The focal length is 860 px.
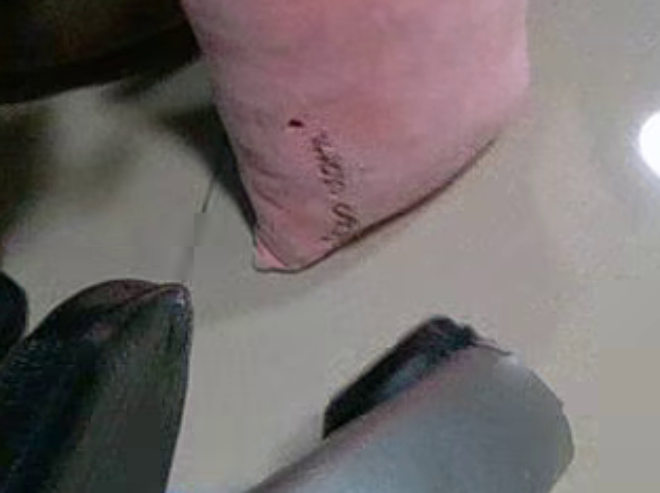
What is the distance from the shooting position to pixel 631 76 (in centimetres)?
74.4

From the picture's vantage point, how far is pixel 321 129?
529 millimetres

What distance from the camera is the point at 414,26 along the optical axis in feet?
1.634

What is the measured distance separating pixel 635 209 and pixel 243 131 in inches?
13.87

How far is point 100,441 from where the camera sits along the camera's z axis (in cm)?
7.4

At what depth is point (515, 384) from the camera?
0.292m

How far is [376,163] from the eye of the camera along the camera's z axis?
22.50 inches

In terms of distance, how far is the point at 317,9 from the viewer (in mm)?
462

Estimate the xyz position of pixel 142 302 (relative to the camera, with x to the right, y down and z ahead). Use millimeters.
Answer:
(-19, 6, 91)

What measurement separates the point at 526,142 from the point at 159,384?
0.657 metres

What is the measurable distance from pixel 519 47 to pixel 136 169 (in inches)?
12.29

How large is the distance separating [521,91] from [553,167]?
0.263 ft

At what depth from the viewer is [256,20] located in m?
0.457

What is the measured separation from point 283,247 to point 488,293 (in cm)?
16.6

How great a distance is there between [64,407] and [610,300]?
64.7 cm

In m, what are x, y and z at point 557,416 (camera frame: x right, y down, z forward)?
(0.084, 0.063, 0.311)

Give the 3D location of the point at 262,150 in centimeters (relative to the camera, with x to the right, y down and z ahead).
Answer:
(-4.2, -6.0, 53.8)

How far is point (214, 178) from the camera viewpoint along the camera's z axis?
27.29 inches
